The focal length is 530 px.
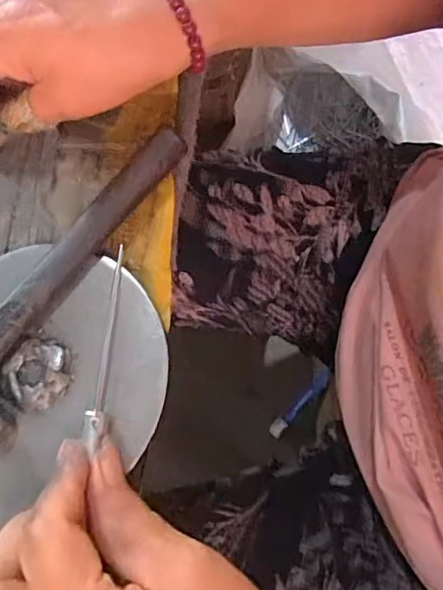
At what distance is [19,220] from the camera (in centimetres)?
30.3

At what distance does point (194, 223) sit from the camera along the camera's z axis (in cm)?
42.0

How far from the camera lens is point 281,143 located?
36.91 inches

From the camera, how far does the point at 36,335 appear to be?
0.28 m

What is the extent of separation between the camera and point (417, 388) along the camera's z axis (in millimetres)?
369

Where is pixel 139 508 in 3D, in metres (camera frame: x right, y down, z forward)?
(-0.035, 0.084, 0.252)

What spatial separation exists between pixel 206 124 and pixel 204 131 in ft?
0.04

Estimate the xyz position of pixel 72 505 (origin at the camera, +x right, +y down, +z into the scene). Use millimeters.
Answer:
(-58, 76, 232)

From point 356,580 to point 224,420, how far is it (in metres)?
0.45

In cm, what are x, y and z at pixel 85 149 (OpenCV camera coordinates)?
(-8.2, -9.0, 30.6)

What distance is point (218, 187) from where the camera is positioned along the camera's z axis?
42.8cm

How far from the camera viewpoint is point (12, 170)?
1.014 ft

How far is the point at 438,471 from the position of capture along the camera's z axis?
356mm

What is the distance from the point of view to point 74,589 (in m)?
0.21
